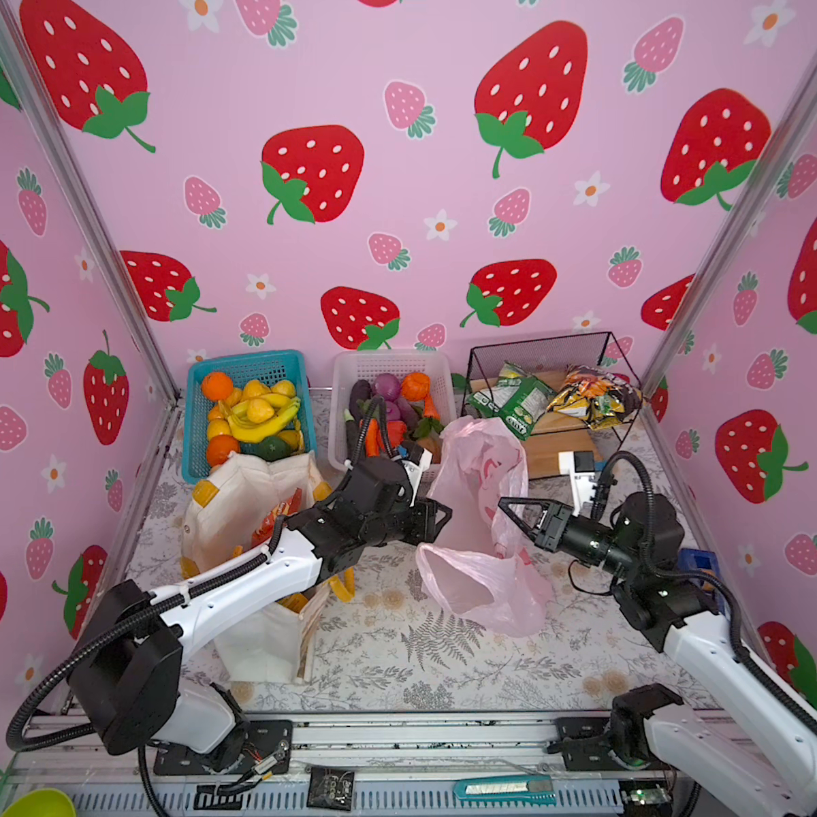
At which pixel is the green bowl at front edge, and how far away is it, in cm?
(41, 798), 67.3 cm
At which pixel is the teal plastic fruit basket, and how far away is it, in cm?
(273, 367), 120.7 cm
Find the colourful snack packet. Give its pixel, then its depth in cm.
(601, 398), 92.3 cm
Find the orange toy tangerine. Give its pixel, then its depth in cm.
(218, 386), 114.8 cm
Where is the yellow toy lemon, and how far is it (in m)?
(259, 411), 1.085 m
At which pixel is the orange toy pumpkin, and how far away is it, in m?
(416, 386), 1.167 m
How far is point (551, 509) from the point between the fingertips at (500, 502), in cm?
7.9
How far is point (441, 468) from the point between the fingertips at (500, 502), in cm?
10.1
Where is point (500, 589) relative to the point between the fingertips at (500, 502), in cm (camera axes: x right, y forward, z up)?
-2.5, -10.2, -9.9
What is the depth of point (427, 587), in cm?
63.1
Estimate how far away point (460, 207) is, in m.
0.941
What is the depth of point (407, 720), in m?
0.788
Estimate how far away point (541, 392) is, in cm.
96.3
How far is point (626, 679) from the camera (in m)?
0.820
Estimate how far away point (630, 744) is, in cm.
67.0
